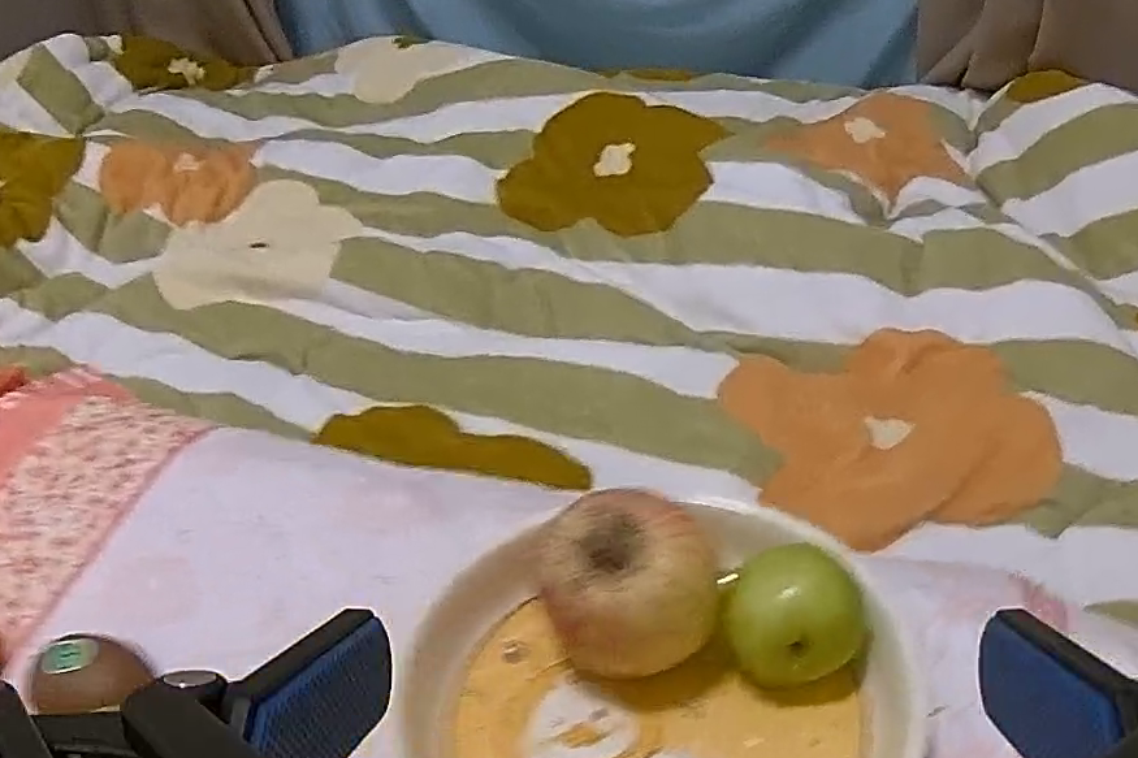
The green apple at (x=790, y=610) would end up on which side, right or left, if the picture were turned through 360°?
(1) left
(2) right
2
Going by the picture, should the green apple be shifted left or right to make it more off-centre?
(1) left
(2) right
2
